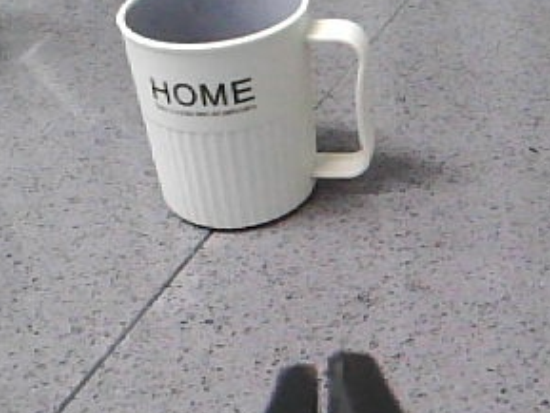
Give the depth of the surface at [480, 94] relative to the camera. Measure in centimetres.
about 50.7 centimetres
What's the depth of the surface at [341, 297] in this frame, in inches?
about 15.3 inches
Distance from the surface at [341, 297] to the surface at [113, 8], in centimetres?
about 34.3 centimetres
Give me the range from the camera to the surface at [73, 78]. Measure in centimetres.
about 56.8 centimetres
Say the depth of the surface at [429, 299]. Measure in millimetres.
about 381 millimetres
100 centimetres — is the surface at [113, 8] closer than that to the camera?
yes
